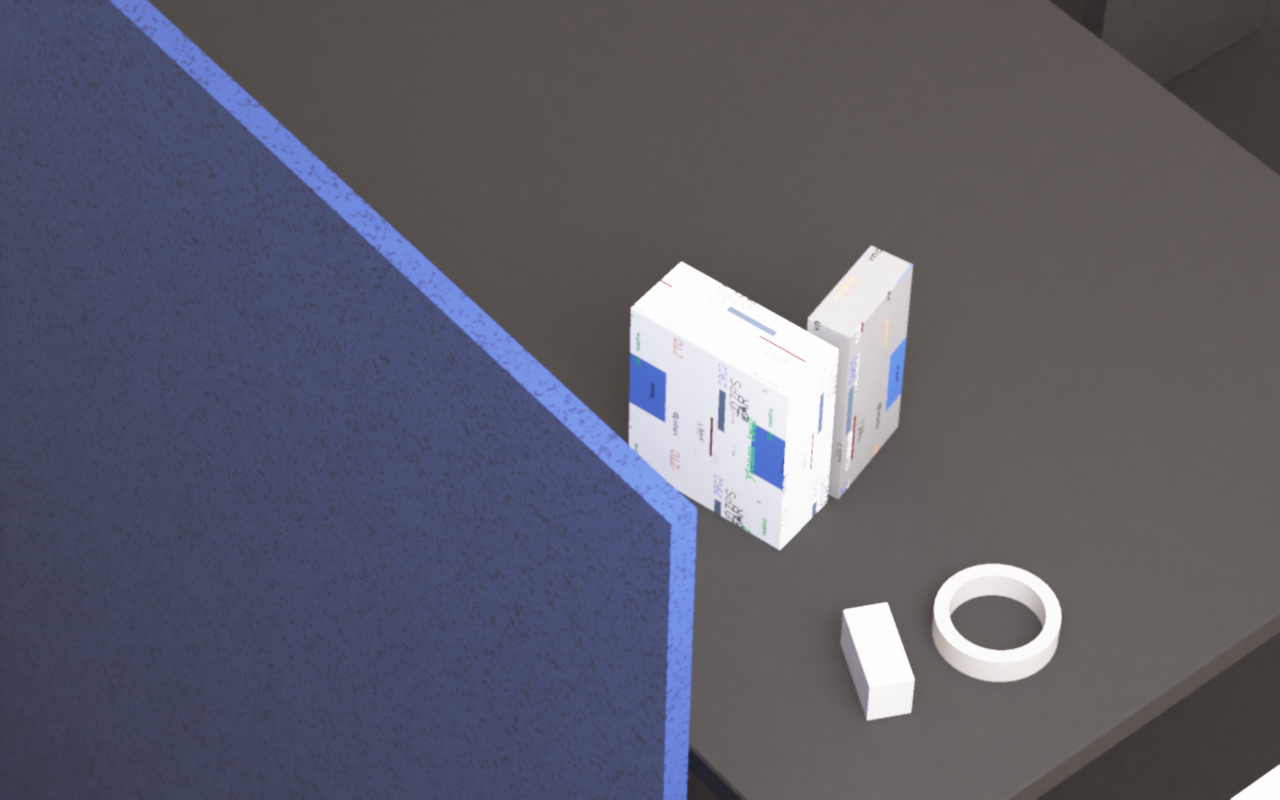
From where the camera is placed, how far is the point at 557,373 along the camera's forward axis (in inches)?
125.19

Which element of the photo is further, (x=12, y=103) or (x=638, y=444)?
(x=638, y=444)

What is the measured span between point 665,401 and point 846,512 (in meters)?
0.178

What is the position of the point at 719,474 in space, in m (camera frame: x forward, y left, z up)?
(3.042, -0.063, -0.059)

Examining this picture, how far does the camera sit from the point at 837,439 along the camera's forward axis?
3040 mm

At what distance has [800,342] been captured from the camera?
2.959m

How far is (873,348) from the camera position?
118.42 inches

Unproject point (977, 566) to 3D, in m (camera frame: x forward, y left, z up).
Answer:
(3.012, -0.264, -0.130)

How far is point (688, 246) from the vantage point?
129.22 inches

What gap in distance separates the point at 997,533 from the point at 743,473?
0.704ft

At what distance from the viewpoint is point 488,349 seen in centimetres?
240.6

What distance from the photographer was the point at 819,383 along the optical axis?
9.702 ft

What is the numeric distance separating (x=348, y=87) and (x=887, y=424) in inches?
24.43

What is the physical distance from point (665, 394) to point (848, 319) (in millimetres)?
163

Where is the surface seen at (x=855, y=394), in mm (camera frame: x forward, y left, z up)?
(3017, -169, 4)

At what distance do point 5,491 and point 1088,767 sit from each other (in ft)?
4.296

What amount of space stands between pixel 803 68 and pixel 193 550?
772 millimetres

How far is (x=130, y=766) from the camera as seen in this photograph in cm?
341.1

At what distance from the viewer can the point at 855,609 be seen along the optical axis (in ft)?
9.705
